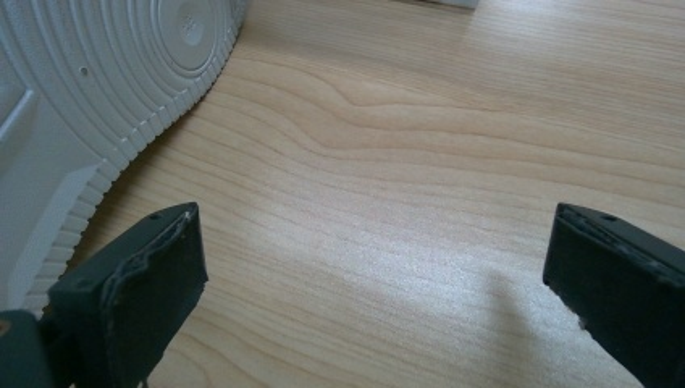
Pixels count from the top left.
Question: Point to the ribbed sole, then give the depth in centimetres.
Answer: (97, 89), 11.6 cm

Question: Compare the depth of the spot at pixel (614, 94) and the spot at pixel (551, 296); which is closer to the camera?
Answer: The spot at pixel (551, 296).

